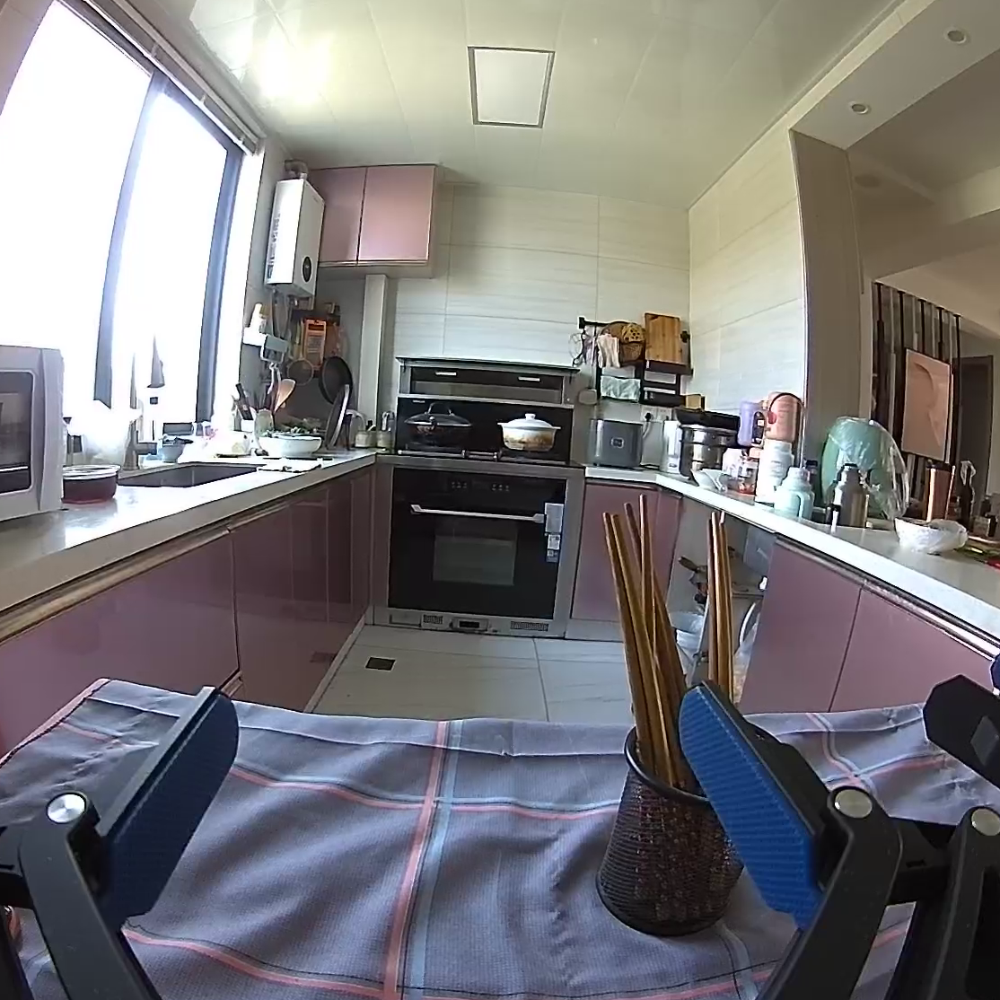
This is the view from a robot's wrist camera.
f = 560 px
Is the left half of the image free of the part of the holder at (670,870)? -> Yes.
A person stands in front of the camera, facing it. Which of their hands, right or left, is farther from the microwave at (12,473)? -> Left.
